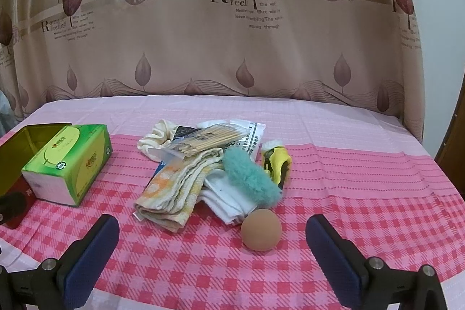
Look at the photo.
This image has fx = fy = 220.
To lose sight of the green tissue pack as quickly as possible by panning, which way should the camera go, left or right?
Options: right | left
right
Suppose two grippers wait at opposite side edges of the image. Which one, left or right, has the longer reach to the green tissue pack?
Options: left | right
right
